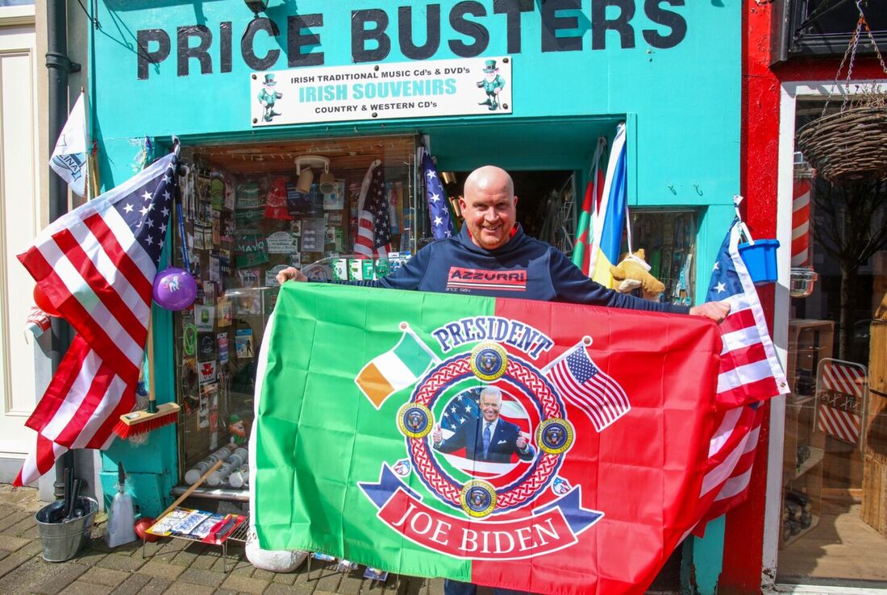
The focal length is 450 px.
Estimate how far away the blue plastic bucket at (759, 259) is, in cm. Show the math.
Edge pixels: (758, 239), (758, 284)
Physical span ≈ 25.5 cm
Span in the image = 284 − 239 = 45 px
Depth = focal length × physical span ÷ span in the image = 450 × 25.5 ÷ 45 = 255.0 cm
